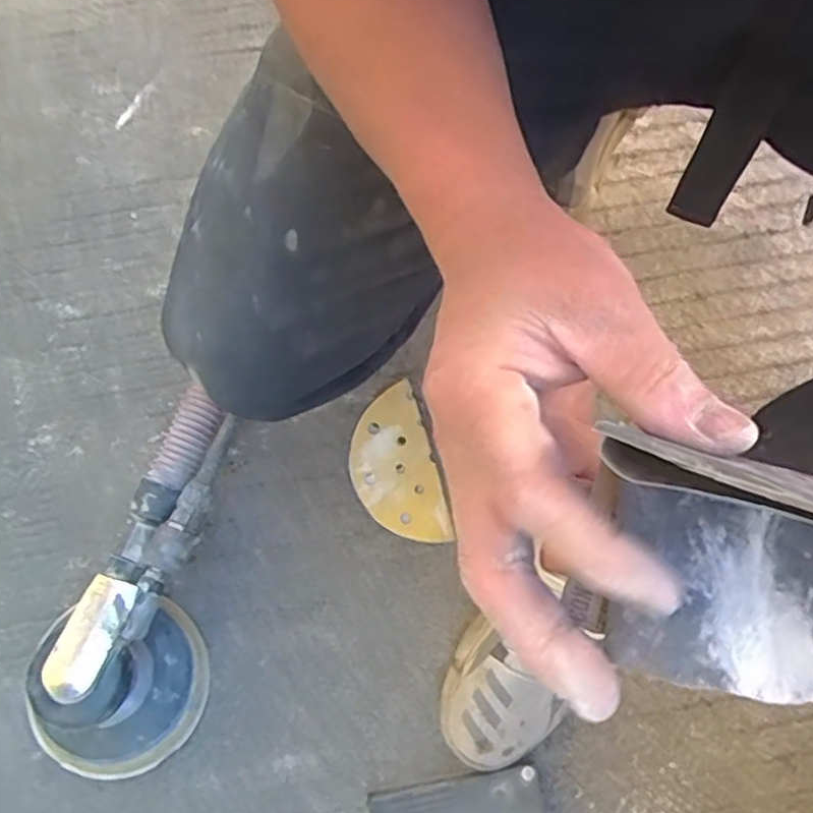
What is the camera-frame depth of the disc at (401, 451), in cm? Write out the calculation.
Opposite edges: (394, 383), (442, 544)
True span across the view ≈ 14.5 cm
Span in pixels = √((442 − 394)² + (544 − 383)²) = 168 px
Focal length ≈ 700 px
Distance = focal length × true span / span in pixels = 700 × 14.5 / 168 = 60.4 cm
